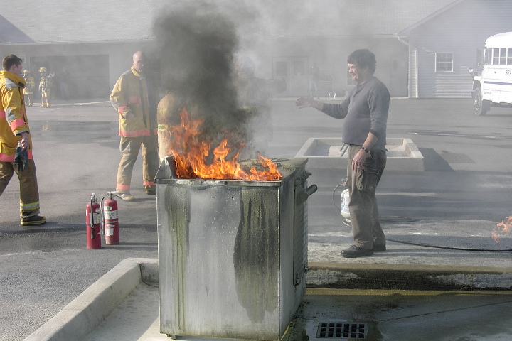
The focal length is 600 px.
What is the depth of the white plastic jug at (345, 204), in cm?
552.3
